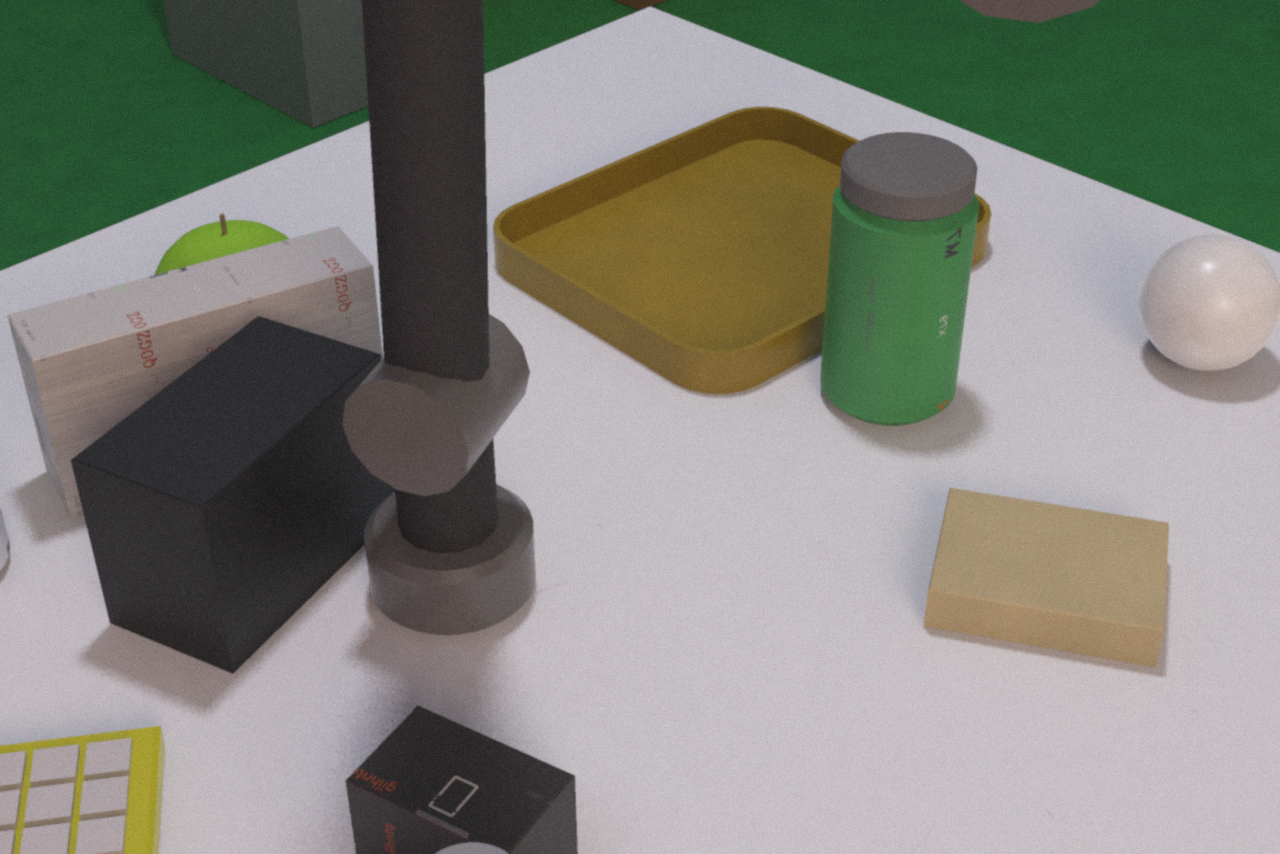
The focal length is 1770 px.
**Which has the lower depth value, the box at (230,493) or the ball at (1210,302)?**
Of the box at (230,493) and the ball at (1210,302), the shallower in depth is the box.

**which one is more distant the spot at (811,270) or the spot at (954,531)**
Between the spot at (811,270) and the spot at (954,531), the one lying at greater depth is the spot at (811,270).

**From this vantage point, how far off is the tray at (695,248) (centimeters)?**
The distance between the lens and the tray at (695,248) is 97 cm.

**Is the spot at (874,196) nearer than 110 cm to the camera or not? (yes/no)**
yes

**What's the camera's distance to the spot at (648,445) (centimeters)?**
The spot at (648,445) has a depth from the camera of 83 cm.

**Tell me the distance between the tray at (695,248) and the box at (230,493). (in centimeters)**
Between the tray at (695,248) and the box at (230,493), the distance is 37 cm.

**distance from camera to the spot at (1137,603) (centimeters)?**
Looking through the camera, the spot at (1137,603) is about 71 cm away.

